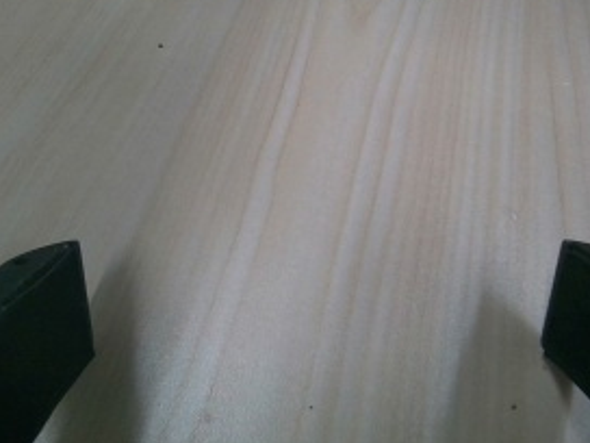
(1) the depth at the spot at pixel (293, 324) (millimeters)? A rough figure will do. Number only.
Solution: 98
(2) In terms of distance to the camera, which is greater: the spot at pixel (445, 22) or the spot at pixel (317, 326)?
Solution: spot at pixel (445, 22)
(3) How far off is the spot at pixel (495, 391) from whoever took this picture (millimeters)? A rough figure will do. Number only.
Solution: 94
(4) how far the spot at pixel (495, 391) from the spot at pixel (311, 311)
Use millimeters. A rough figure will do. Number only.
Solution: 39
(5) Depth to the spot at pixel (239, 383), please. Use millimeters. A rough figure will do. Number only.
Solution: 92
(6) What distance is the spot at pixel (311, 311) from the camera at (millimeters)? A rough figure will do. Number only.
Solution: 99
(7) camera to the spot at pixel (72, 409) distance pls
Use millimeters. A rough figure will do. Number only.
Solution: 87
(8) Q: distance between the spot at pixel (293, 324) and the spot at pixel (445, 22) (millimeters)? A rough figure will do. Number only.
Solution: 102
